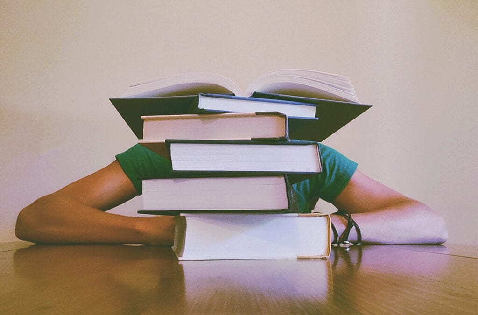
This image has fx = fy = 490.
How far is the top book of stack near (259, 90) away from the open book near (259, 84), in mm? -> 7 millimeters
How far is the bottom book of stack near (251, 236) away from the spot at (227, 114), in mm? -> 128 millimeters
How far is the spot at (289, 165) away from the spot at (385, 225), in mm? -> 303 millimeters
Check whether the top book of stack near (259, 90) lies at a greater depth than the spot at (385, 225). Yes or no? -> no
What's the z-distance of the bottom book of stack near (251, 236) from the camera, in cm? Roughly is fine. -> 51 centimeters
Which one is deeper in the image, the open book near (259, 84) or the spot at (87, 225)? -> the spot at (87, 225)
